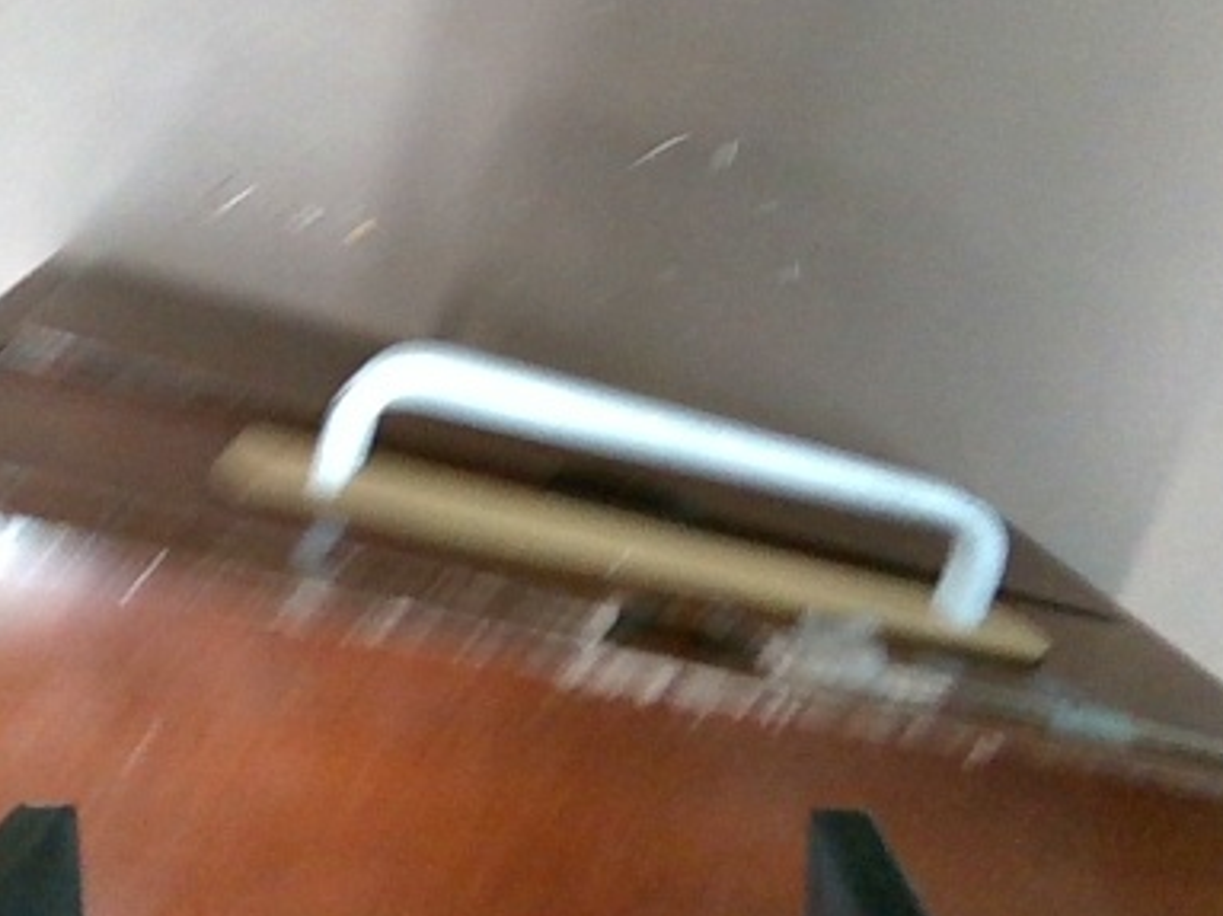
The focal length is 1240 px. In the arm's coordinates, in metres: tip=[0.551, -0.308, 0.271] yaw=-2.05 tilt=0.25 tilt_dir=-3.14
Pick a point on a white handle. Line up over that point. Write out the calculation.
White handle: pixel (464, 384)
Spot straight below the gripper: (415, 635)
Gap right in the picture ≈ 0.014 m
Gap up in the picture ≈ 0.029 m
Picture right, in the arm's axes = (cos(yaw), sin(yaw)) = (cos(-2.05), sin(-2.05)) = (-0.461, -0.887)
Picture up, in the arm's axes = (-sin(yaw), cos(yaw)) = (0.887, -0.461)
Move = gap right · picture right + gap up · picture up = 0.014 · (-0.461, -0.887) + 0.029 · (0.887, -0.461) = (0.019, -0.026) m
Target = tip + move = (0.551, -0.308) + (0.019, -0.026) = (0.570, -0.334) m
Distance to move = √(0.019² + (-0.026)²) = 0.032 m
Lined up before moving (within 0.02 m)? 0.032 ≥ 0.02, so no
